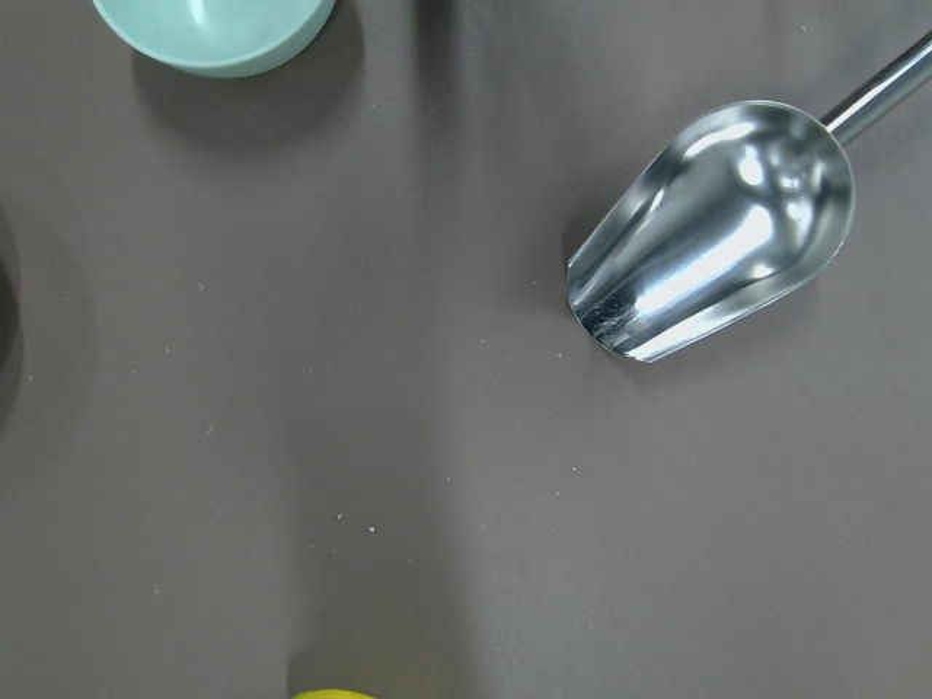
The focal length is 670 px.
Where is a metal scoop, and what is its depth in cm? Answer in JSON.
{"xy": [739, 211], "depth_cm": 34.7}
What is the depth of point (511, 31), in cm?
38.1
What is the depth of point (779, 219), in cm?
34.6
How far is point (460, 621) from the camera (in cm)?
37.8
